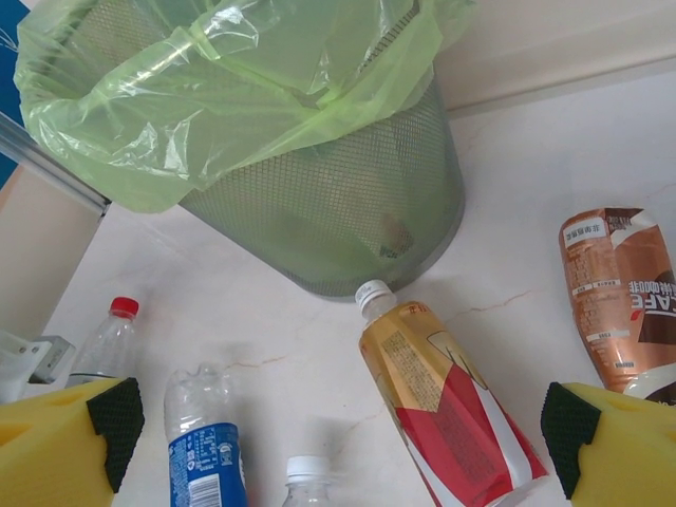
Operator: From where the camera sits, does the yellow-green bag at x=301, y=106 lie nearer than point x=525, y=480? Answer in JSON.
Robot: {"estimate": true}
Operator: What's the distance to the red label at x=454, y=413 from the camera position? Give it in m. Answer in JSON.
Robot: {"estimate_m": 0.249}
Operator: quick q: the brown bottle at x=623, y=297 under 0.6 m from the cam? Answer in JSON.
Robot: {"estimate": true}
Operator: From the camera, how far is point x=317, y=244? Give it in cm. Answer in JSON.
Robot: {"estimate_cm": 31.0}
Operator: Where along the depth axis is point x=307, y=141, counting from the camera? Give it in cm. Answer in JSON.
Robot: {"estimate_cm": 19.9}
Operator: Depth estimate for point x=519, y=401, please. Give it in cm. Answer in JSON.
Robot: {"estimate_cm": 29.5}
